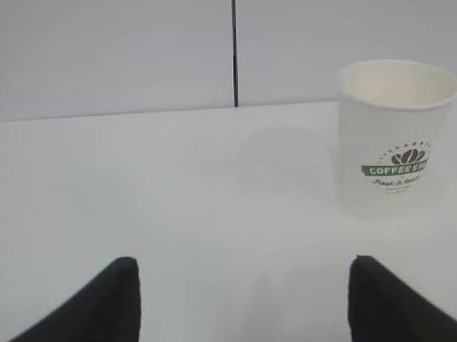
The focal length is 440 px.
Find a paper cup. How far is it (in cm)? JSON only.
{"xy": [396, 137], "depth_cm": 30.9}
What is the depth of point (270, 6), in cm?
49.3
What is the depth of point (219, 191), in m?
0.41
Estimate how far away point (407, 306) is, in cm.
8.8
